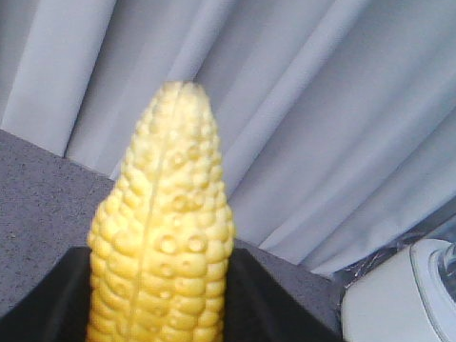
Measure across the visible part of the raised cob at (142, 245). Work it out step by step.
Real size ≈ 3.4 cm
Edges: (89, 244), (232, 248)
Size in pixels = √((232 − 89)² + (248 − 244)²) = 143 px
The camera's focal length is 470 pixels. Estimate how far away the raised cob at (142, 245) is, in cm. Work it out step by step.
Depth = focal length × real size / size in pixels = 470 × 3.4 / 143 = 11.2 cm
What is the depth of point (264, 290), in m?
0.094
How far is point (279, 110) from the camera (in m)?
0.557
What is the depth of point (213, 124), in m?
0.117
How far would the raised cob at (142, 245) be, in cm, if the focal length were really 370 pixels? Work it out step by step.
Depth = focal length × real size / size in pixels = 370 × 3.4 / 143 = 8.8 cm
